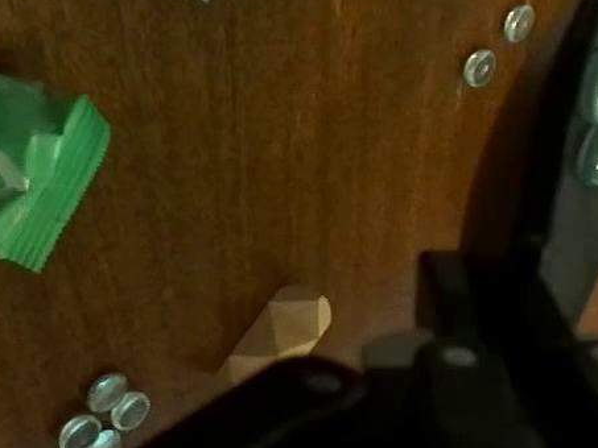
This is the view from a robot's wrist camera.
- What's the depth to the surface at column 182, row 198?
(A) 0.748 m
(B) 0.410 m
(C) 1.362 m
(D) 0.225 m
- B
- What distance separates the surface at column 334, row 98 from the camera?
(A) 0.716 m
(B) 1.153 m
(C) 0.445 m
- C
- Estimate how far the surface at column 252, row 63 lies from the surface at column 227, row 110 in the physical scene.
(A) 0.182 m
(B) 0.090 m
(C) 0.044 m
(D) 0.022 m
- D
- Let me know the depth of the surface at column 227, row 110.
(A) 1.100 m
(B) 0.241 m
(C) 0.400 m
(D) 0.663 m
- C
